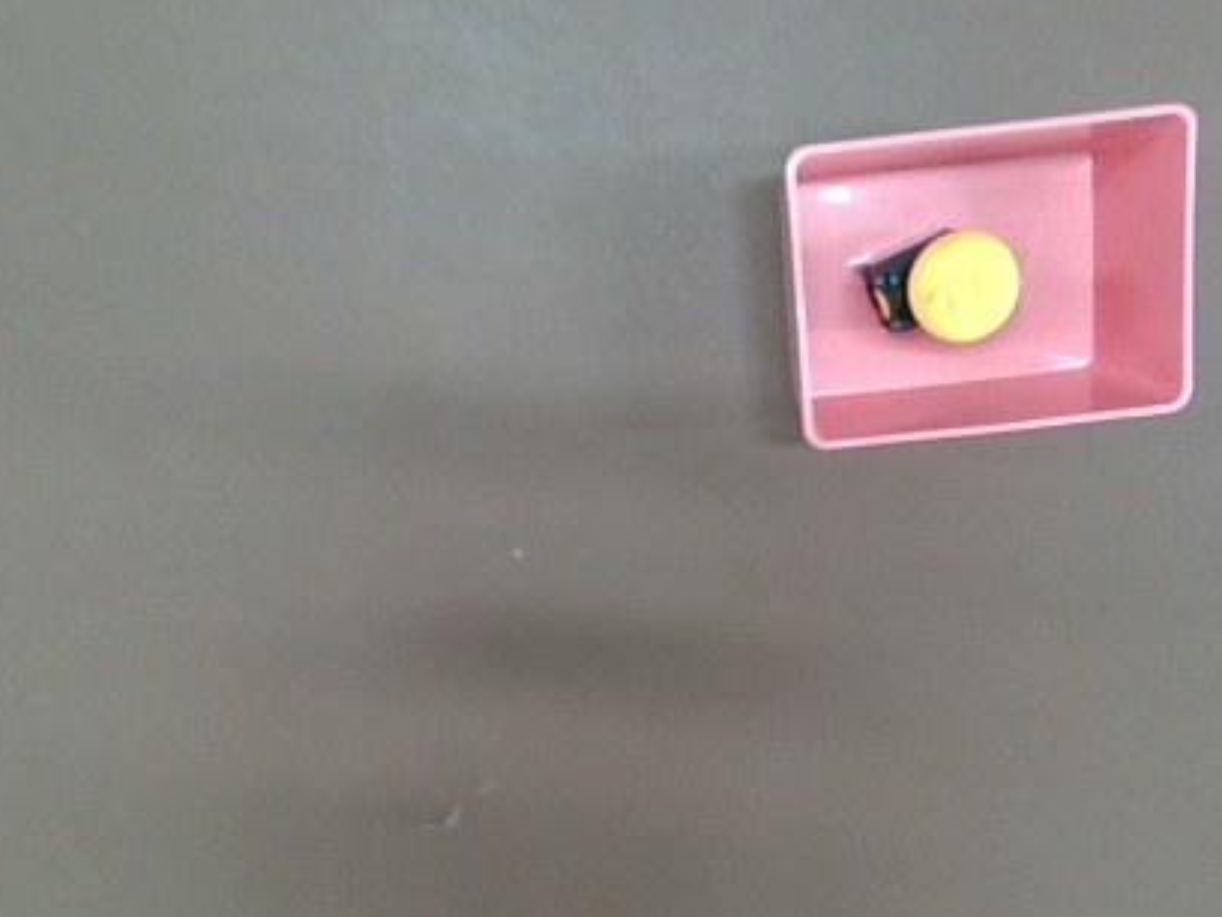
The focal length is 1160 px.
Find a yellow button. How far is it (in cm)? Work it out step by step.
Location: (959, 292)
Endpoints: (909, 286), (1019, 286)
Span in the image = 1019 - 909 = 110 px
True span ≈ 4.0 cm
Distance from the camera = focal length * true span / span in the image = 1160 * 4.0 / 110 = 42.2 cm
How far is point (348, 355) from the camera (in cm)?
49.7
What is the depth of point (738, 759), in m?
0.542
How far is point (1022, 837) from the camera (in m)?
0.551
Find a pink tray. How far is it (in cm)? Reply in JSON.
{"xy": [1094, 190], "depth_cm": 47.1}
